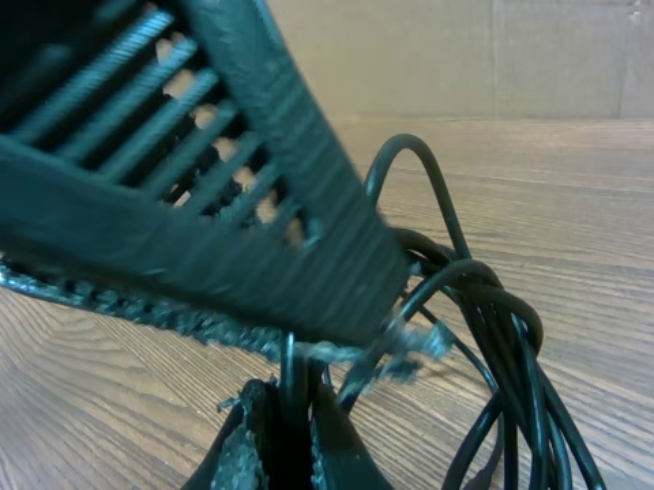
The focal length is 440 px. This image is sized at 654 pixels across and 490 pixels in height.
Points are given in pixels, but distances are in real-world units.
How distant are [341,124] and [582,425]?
0.593 meters

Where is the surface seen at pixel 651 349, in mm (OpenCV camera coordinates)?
(203, 65, 287)

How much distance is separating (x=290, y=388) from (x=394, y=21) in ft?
2.193

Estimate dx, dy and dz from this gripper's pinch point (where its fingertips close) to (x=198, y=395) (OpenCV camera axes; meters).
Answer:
(-0.097, 0.085, 0.251)

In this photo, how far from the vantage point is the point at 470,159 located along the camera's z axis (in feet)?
1.774

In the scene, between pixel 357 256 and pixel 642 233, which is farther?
pixel 642 233

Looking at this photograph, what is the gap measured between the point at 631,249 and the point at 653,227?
35 mm

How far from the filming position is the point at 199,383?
35.5 centimetres

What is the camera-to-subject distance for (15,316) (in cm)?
51.2

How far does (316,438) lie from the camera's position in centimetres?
6.8

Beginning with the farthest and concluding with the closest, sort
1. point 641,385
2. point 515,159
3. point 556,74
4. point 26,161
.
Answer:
1. point 556,74
2. point 515,159
3. point 641,385
4. point 26,161

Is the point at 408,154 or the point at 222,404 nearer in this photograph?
the point at 222,404

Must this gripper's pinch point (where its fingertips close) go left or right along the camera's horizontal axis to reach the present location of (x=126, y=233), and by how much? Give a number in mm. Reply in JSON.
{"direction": "left", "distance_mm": 17}

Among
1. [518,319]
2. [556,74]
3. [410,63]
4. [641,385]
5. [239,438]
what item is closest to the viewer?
[239,438]

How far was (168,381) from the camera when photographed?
14.37 inches

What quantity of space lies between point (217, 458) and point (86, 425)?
35.7 centimetres

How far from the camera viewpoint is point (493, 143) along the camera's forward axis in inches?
21.96

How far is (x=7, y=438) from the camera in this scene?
356 mm

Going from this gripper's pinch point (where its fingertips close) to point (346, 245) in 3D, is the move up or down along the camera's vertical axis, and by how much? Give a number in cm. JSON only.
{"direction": "up", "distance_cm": 3.4}

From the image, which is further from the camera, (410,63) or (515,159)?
(410,63)

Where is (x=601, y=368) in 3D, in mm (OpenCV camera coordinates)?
(171, 77, 284)

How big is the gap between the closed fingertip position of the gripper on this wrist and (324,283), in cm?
4.6

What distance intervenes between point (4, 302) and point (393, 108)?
0.629 metres

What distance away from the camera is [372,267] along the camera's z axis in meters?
0.065

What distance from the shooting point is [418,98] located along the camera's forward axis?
68.6 cm

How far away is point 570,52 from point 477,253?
30.6 centimetres

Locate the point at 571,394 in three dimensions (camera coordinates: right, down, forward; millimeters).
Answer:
(148, 91, 275)
